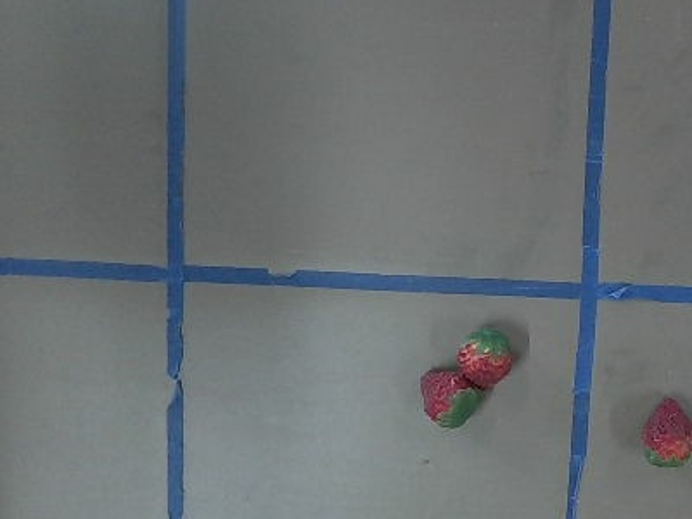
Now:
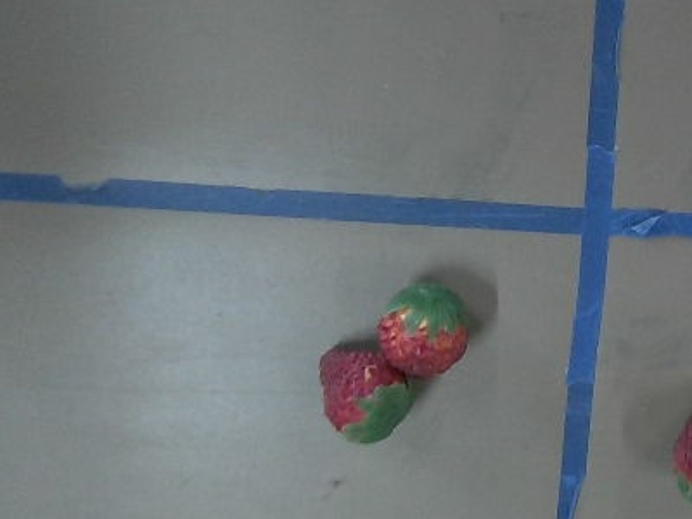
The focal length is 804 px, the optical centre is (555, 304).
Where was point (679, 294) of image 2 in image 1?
[641, 335]
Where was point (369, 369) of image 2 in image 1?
[453, 379]
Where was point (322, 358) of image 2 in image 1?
[422, 377]
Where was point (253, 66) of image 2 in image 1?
[387, 204]
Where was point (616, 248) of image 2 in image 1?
[601, 306]
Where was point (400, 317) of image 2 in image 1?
[472, 346]
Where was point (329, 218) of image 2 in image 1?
[428, 292]
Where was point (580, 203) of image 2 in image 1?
[579, 280]
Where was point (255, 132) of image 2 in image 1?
[386, 241]
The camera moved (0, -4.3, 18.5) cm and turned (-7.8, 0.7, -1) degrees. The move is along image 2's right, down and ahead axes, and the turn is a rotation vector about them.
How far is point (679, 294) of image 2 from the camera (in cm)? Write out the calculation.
Same point in image 1: (641, 335)
Lens distortion: small
Without the rotation = (641, 335) rotated by (7.8, -0.7, 1) degrees = (632, 227)
Disparity in y = 227 − 294 = -67 px
Pixels from centre = 227 − 304 = -77 px
Depth = (focal length × move down − pixels from centre × move ahead) / disparity = (804 × (-4.3) − (-77) × 18.5) / (-67) = (-3457.2 − (-1424.5)) / (-67) = -2032.7 / (-67) = 30.3 cm
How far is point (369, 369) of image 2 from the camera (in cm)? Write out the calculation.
Same point in image 1: (453, 379)
Lens distortion: small
Without the rotation = (453, 379) rotated by (7.8, -0.7, 1) degrees = (443, 267)
Disparity in y = 267 − 369 = -102 px
Pixels from centre = 267 − 304 = -37 px
Depth = (focal length × move down − pixels from centre × move ahead) / disparity = (804 × (-4.3) − (-37) × 18.5) / (-102) = (-3457.2 − (-684.5)) / (-102) = -2772.7 / (-102) = 27.2 cm
